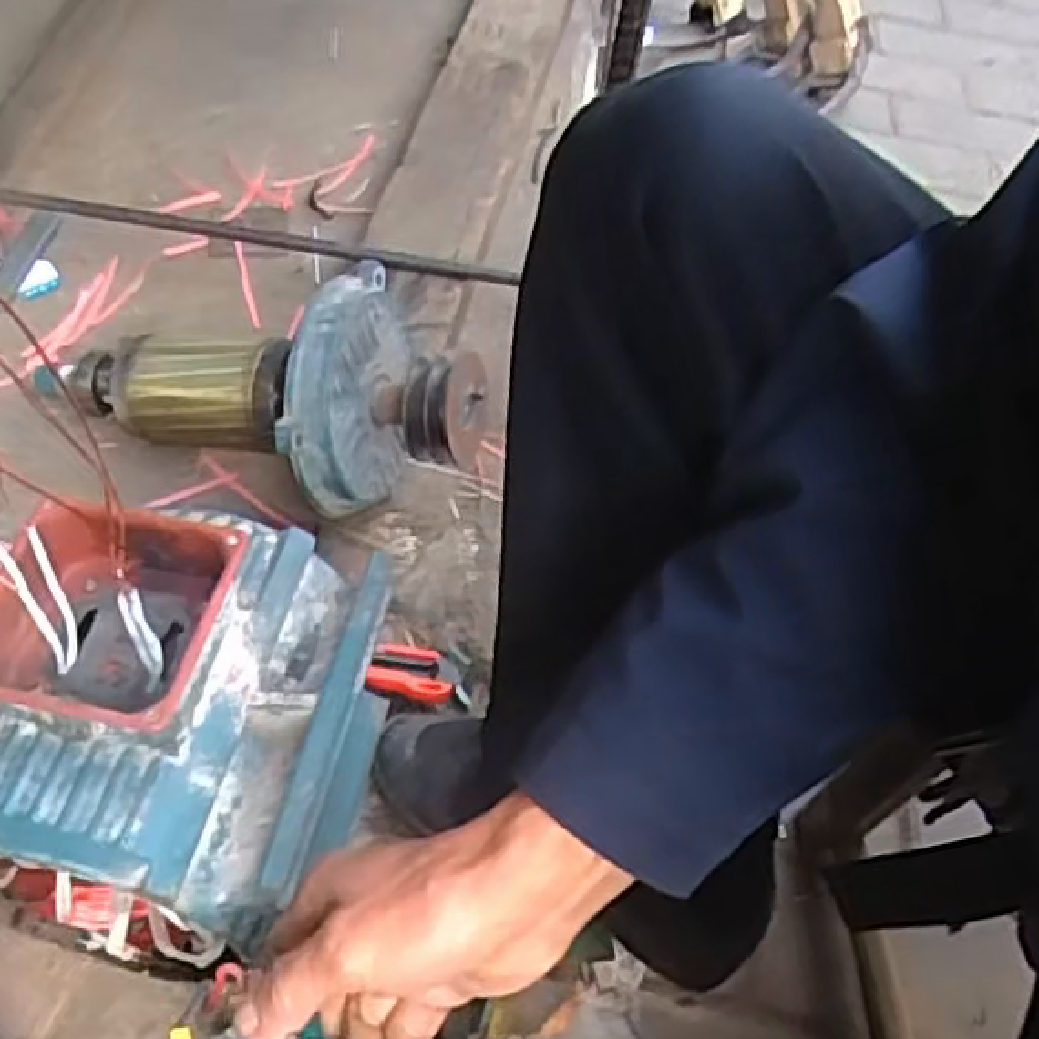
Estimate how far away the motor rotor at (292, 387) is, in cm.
75.5
